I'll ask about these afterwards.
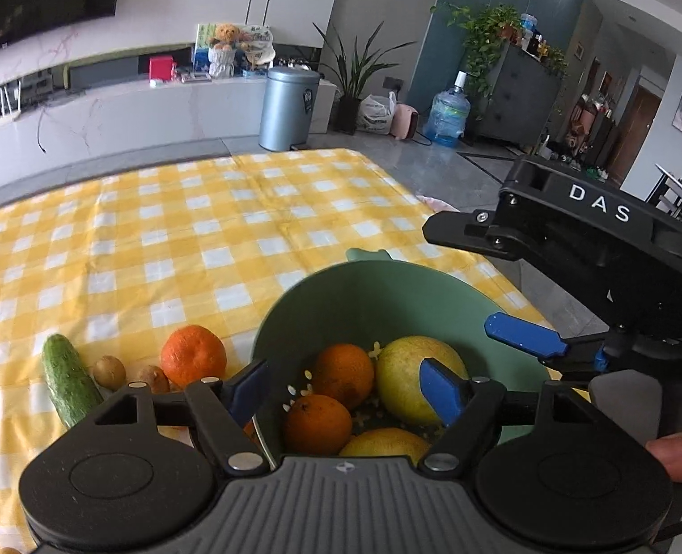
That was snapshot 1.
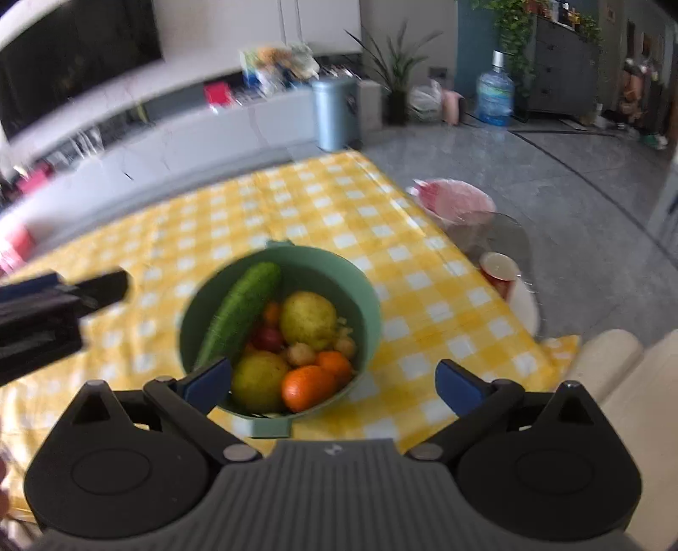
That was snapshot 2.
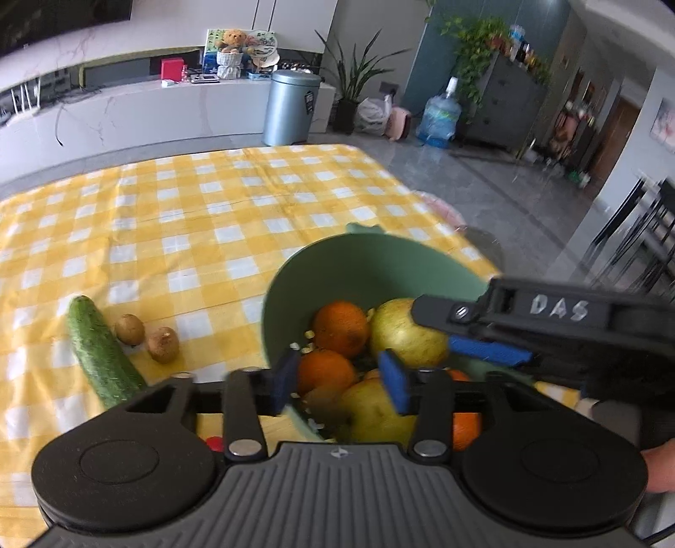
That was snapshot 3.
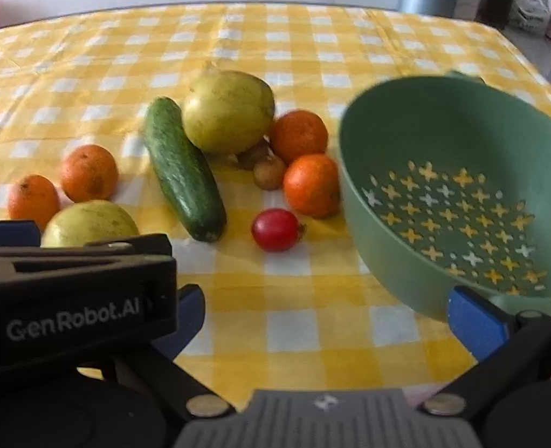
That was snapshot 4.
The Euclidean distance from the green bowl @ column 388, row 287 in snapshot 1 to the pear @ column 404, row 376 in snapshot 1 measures 7 cm.
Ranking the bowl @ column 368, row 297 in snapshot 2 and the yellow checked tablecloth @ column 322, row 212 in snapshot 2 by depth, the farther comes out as the yellow checked tablecloth.
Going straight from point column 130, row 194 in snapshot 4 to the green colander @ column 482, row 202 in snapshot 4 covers 28 cm.
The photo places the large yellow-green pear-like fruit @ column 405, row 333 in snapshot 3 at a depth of 23 cm.
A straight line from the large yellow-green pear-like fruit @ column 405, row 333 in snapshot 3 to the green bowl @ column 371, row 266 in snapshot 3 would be 7 cm long.
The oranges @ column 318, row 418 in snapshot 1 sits 19 cm from the camera.
